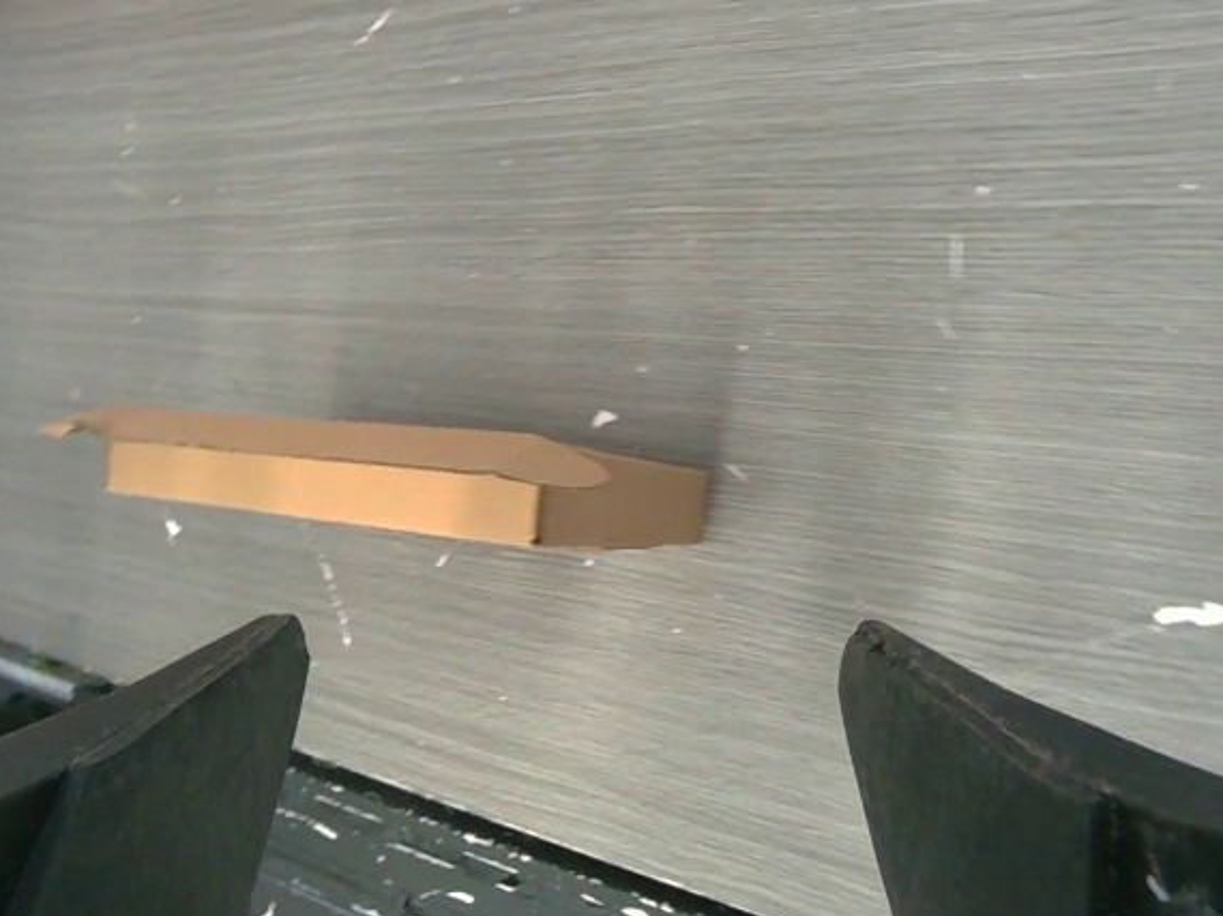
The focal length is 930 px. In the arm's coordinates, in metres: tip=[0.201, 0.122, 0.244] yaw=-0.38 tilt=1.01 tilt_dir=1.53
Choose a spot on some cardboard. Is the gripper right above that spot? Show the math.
Cardboard: at (464, 483)
Spot straight below the gripper: (860, 601)
Offset right in the image ~ -0.088 m
Offset up in the image ~ 0.037 m
Image right, in the arm's axes = (cos(yaw), sin(yaw)) = (cos(-0.38), sin(-0.38)) = (0.929, -0.371)
Image up, in the arm's axes = (-sin(yaw), cos(yaw)) = (0.371, 0.929)
Move = offset right * image right + offset up * image up = -0.088 * (0.929, -0.371) + 0.037 * (0.371, 0.929) = (-0.068, 0.067) m
Target = tip + move = (0.201, 0.122) + (-0.068, 0.067) = (0.133, 0.189) m
Distance to move = sqrt((-0.068)**2 + 0.067**2) = 0.095 m
Lined up (within 0.02 m)? 0.095 >= 0.02, so no
